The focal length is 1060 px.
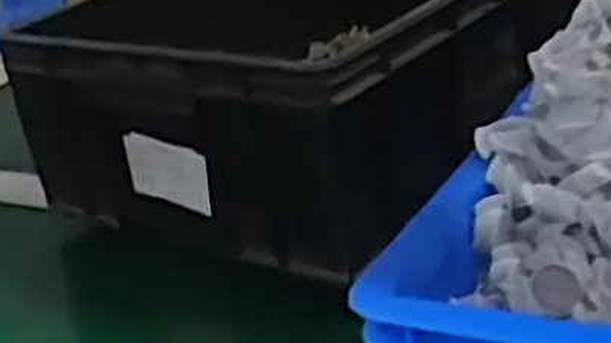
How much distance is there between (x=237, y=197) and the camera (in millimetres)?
761

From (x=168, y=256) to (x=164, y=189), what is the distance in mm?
65

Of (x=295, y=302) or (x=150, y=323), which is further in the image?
(x=150, y=323)

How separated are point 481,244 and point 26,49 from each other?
1.403 feet

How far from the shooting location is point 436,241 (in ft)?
1.827

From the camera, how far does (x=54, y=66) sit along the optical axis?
0.817 m

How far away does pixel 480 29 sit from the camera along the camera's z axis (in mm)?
814

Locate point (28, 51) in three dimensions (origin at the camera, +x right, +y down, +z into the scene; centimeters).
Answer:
(-22.1, -9.6, 83.1)

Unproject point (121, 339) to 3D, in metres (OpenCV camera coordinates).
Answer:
(-0.165, 0.151, 0.940)

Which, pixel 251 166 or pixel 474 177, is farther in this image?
pixel 251 166

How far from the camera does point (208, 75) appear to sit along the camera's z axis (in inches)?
28.83

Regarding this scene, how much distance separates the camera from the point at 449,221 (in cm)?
57.5

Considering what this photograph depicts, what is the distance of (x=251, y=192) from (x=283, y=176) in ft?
0.136

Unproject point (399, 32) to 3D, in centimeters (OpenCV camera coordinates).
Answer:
(6.5, -9.6, 73.6)

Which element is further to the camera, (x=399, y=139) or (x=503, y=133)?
(x=399, y=139)

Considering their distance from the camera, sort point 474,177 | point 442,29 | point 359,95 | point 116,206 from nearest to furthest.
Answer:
point 474,177
point 359,95
point 442,29
point 116,206

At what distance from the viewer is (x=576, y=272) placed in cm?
56.3

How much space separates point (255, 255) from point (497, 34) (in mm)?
258

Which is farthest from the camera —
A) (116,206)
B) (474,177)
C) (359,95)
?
(116,206)

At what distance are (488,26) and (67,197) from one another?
1.224 ft

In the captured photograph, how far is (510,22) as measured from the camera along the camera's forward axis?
0.843 m

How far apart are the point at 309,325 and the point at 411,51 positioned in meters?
0.215

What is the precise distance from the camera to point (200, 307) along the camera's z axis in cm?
85.8
